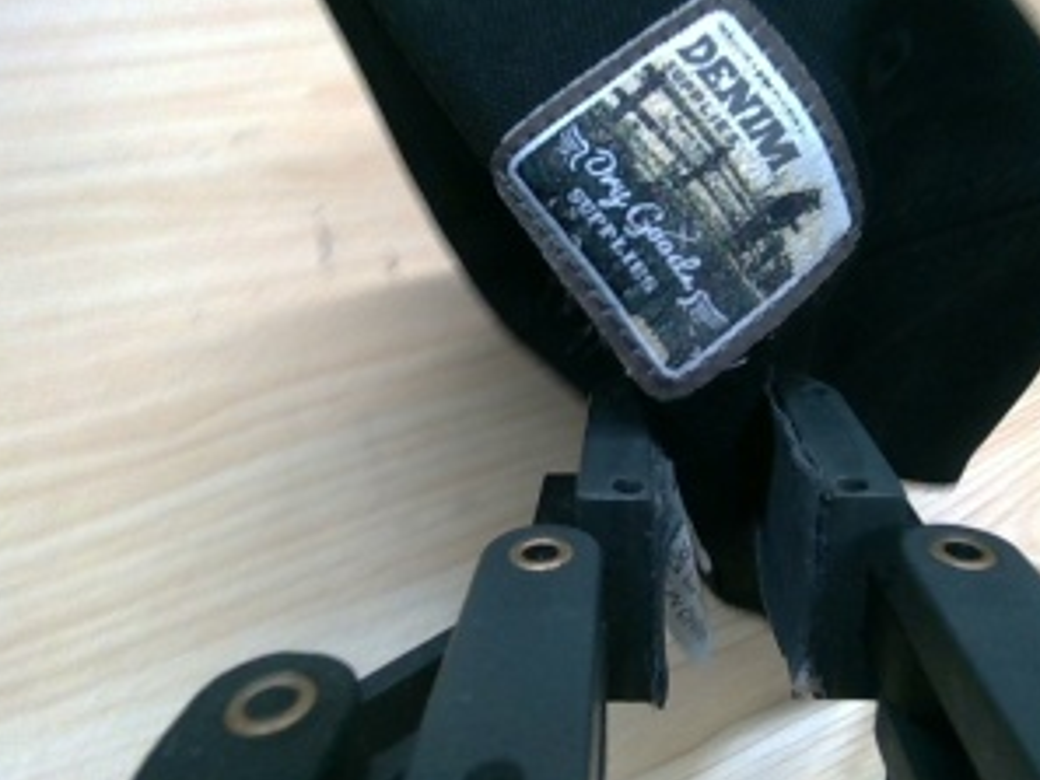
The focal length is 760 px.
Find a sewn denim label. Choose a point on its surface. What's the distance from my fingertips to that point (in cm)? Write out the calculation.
Where the fingertips would meet: pixel (695, 442), depth ≈ 11.4 cm
Sewn denim label: pixel (677, 190), depth ≈ 8.2 cm
Forward = object depth - fingertip depth = 8.2 - 11.4 = -3.2 cm
Right of the fingertips ≈ -0.5 cm
Down from the fingertips ≈ -2.9 cm
Distance = sqrt(forward^2 + right^2 + down^2) = sqrt((-3.2)^2 + (-0.5)^2 + (-2.9)^2) = 4.3 cm
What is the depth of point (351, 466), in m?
0.213
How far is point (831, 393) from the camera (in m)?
0.098
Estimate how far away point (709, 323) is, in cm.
8.4
